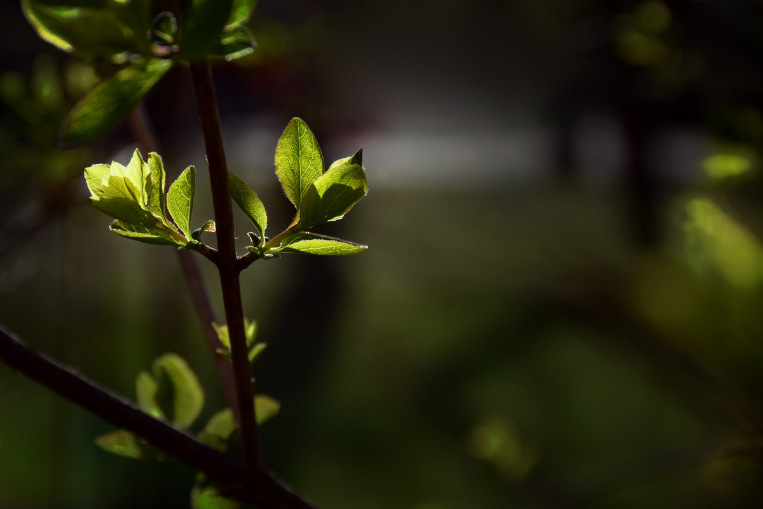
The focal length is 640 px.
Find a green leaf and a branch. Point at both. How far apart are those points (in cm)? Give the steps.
Green leaf: at (110, 102), depth ~ 16.6 cm
Branch: at (227, 261), depth ~ 16.5 cm
Offset in the image plane ~ 5.1 cm
Depth offset = 16.6 - 16.5 = 0.1 cm
Distance = sqrt(offset in the image plane**2 + depth offset**2) = sqrt(5.1**2 + 0.1**2) = 5.1 cm
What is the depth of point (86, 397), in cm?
19.3
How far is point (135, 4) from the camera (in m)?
0.151
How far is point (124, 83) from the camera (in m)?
0.167
